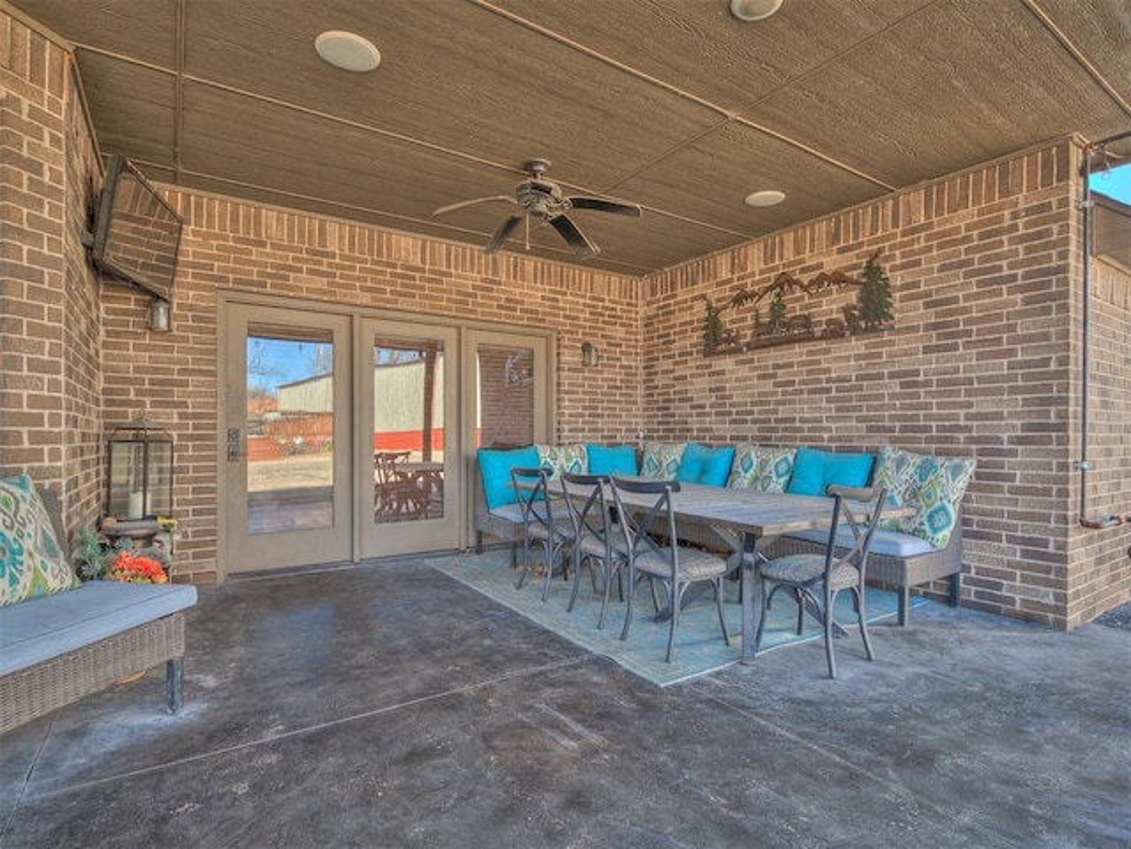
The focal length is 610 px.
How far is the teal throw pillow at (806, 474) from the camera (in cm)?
446.9
